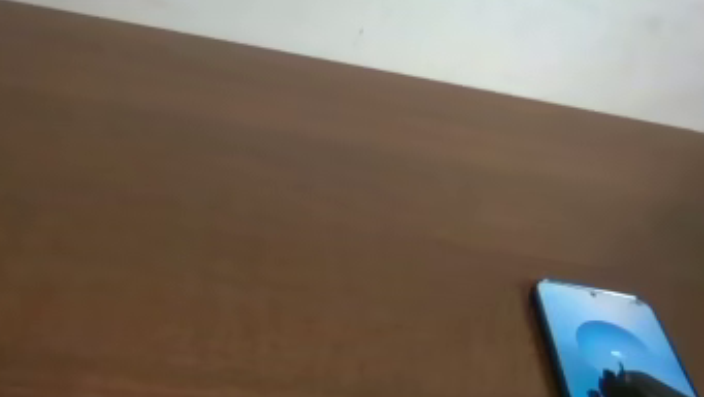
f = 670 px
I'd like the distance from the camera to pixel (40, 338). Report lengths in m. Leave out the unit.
0.299

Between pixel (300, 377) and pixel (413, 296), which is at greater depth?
pixel (413, 296)

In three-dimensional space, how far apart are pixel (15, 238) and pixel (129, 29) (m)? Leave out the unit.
0.294

